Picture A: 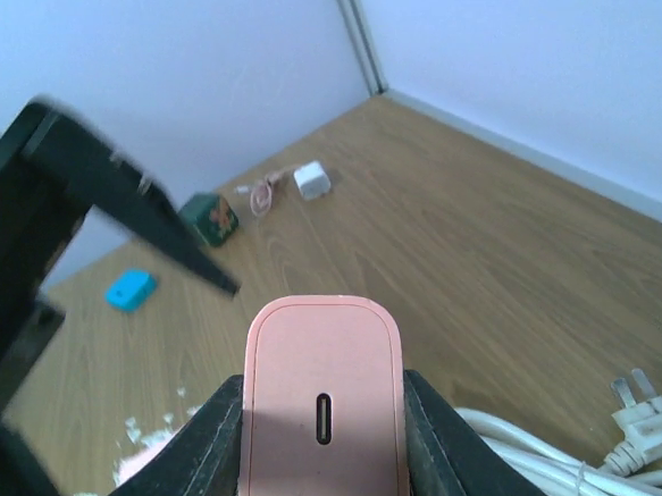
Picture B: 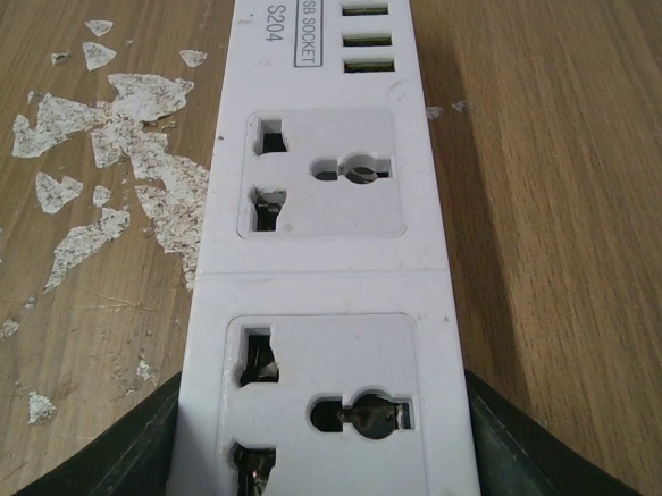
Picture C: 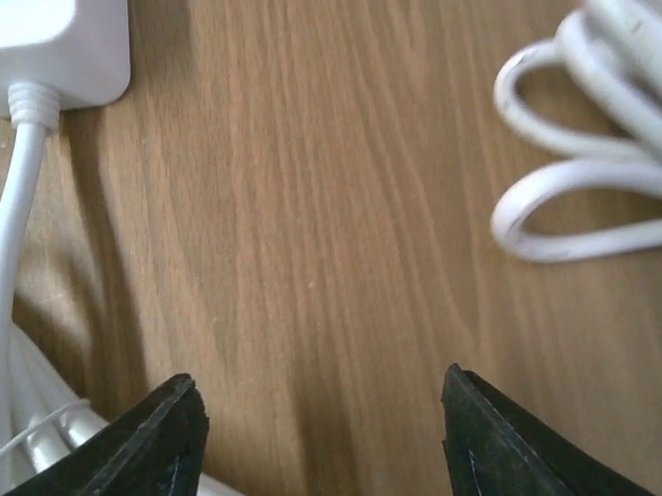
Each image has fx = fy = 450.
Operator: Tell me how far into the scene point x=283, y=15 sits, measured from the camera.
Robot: 0.149 metres.
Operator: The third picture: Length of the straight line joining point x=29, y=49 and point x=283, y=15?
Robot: 0.077 metres.
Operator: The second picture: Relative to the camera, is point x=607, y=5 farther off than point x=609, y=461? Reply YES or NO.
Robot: YES.
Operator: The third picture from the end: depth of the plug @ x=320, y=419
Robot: 0.075 metres.
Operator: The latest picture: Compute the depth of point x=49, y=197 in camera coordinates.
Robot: 0.137 metres.
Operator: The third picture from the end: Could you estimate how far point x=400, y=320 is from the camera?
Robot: 0.406 metres.
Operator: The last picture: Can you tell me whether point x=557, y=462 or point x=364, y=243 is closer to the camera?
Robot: Point x=557, y=462.
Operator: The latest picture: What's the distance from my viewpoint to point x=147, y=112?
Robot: 0.142 metres.
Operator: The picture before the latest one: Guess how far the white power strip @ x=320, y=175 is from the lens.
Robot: 0.099 metres.
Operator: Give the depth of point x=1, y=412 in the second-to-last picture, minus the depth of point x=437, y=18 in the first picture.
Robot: -0.446 metres.
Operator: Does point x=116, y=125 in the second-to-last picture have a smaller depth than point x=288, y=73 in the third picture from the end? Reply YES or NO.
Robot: YES.
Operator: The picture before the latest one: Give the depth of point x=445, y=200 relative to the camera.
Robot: 0.126 metres.
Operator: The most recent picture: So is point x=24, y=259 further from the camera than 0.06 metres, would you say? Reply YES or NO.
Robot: YES.
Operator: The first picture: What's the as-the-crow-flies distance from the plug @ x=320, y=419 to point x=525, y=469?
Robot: 0.237 metres.
